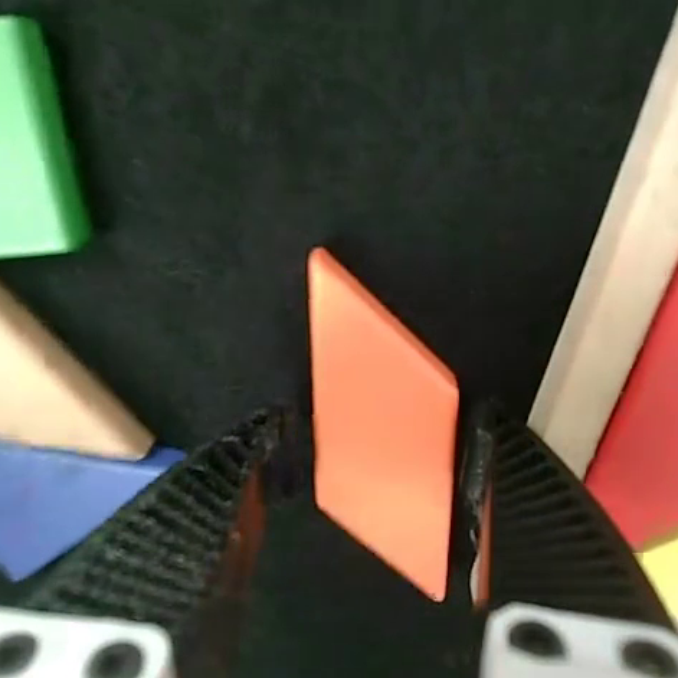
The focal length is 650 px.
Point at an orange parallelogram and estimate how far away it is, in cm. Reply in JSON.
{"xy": [379, 419], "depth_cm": 12.0}
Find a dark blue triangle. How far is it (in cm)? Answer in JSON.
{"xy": [0, 481], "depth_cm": 13.1}
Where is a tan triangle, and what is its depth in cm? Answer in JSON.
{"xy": [20, 374], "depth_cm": 12.0}
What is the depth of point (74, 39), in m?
0.10
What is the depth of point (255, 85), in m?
0.10
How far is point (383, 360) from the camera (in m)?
0.11
